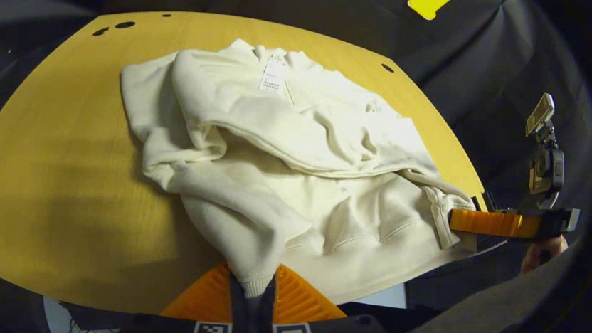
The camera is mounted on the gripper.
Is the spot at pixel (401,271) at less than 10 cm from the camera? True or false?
false
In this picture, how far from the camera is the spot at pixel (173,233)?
Somewhere near 17.7 cm.
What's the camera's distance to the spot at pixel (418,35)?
59.5 cm from the camera.
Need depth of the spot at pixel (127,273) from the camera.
I'd estimate 13.6 cm.
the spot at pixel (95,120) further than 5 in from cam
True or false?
true
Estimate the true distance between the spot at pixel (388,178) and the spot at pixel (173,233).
They're about 26.4 cm apart.
